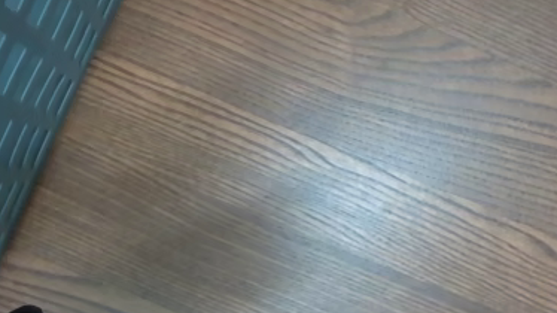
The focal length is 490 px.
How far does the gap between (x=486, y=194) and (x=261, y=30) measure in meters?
0.220

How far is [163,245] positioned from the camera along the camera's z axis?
1.200 ft

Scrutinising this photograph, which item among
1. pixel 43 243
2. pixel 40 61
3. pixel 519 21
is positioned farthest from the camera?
pixel 519 21

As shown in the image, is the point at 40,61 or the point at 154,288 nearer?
the point at 40,61

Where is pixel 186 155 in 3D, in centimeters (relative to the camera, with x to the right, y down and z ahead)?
(-6.9, 0.0, 37.1)

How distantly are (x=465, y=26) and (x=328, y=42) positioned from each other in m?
0.114

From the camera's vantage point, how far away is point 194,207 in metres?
0.369

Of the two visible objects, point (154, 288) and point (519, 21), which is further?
point (519, 21)

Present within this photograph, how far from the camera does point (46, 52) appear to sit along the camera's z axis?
0.905 feet

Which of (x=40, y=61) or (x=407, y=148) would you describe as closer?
(x=40, y=61)

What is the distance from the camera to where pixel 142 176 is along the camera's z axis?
0.368 metres

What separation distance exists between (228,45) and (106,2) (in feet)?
0.300

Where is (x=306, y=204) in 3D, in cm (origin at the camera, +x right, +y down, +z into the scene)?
(2.1, 3.7, 37.2)

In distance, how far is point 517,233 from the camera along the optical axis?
0.379 metres

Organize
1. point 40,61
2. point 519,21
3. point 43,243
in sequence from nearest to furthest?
point 40,61 < point 43,243 < point 519,21

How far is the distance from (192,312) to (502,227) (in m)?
0.251

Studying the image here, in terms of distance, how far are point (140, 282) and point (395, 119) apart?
23.1 centimetres

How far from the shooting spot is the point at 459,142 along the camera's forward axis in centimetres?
38.1

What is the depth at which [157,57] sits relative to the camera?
37.5cm

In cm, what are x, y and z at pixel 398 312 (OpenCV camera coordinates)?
(9.3, 12.1, 37.0)

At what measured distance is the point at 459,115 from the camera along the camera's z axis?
38.3 cm

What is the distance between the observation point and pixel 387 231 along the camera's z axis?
1.227 feet

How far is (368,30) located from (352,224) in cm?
15.4
